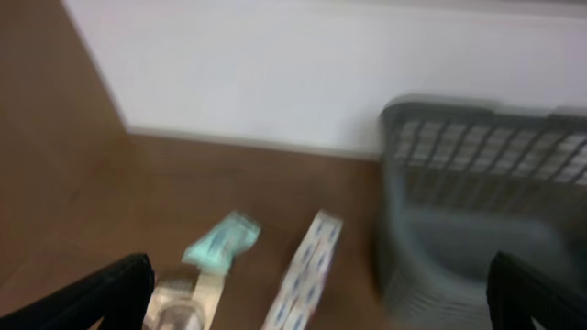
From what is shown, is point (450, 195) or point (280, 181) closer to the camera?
point (450, 195)

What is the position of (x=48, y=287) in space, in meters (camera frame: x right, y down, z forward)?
(-0.442, 0.219, 0.528)

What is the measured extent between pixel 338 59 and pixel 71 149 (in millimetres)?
606

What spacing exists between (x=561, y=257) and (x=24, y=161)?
100.8 cm

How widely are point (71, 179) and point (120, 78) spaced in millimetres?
259

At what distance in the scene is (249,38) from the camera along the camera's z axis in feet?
1.946

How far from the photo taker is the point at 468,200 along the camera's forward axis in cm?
58.1

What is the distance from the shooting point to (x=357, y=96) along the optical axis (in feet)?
2.141

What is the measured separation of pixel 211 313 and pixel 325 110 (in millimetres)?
472

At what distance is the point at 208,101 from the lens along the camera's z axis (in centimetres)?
72.2

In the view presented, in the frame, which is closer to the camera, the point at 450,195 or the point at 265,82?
the point at 450,195

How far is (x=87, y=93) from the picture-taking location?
0.674m

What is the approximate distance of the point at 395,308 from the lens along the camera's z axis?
43.3 cm

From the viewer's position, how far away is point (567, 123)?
447 millimetres

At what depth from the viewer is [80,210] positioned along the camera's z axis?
2.093 feet

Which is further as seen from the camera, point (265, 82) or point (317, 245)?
point (265, 82)

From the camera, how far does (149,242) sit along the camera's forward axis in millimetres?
590

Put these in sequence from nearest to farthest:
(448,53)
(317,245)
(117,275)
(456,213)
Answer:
(117,275), (317,245), (448,53), (456,213)

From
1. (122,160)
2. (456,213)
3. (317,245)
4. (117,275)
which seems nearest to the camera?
(117,275)

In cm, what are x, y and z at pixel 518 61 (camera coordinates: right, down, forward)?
(42.0, -19.5, 55.4)

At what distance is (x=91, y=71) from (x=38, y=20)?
14.3 centimetres

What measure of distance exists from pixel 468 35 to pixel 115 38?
0.711 m

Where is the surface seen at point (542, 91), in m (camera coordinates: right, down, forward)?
(0.496, -0.149, 0.590)
